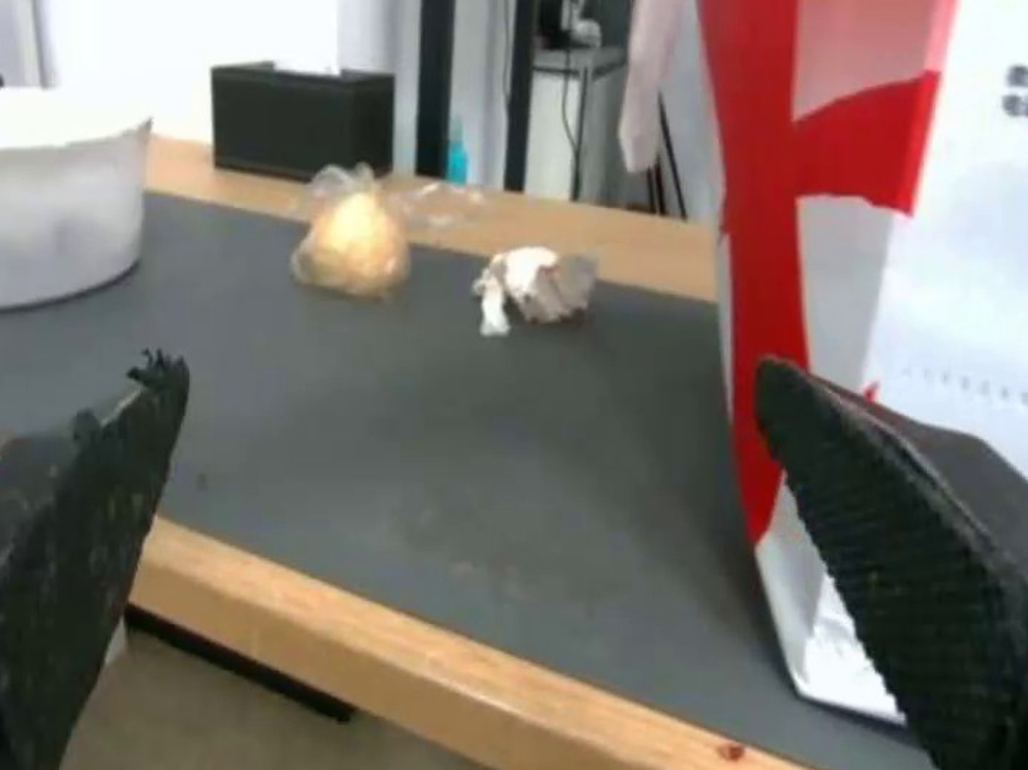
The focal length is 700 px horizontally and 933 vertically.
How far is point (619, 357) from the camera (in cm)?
47.7
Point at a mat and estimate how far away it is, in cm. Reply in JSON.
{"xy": [380, 439], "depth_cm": 38.5}
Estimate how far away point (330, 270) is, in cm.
54.0
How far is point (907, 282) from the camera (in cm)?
21.1
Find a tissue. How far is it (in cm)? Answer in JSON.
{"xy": [535, 282], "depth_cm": 49.8}
